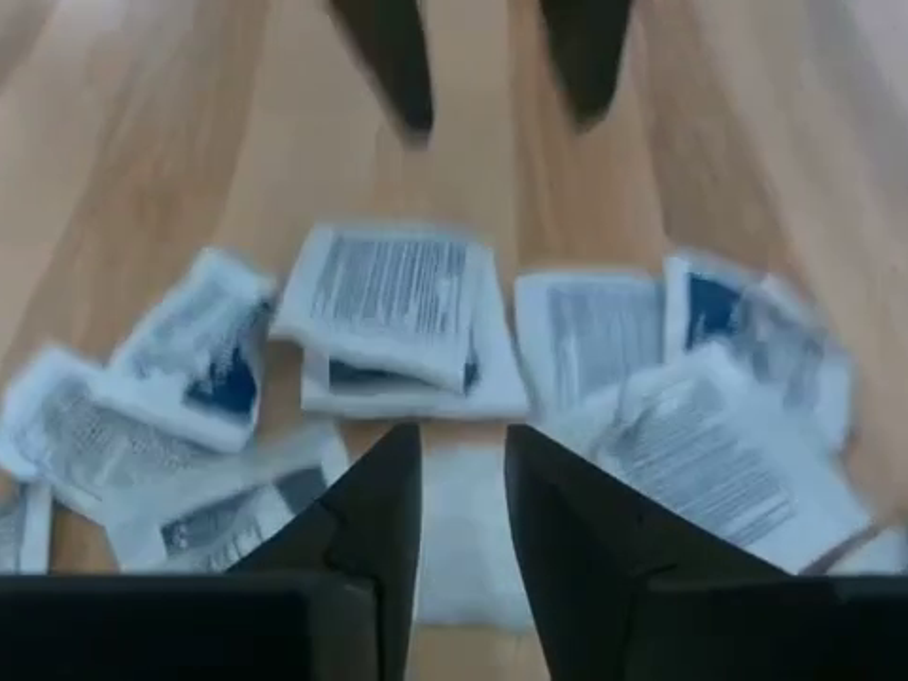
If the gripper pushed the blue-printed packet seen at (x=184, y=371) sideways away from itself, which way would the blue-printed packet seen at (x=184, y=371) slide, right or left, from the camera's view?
left

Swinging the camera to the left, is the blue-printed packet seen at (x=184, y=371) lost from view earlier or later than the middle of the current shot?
later

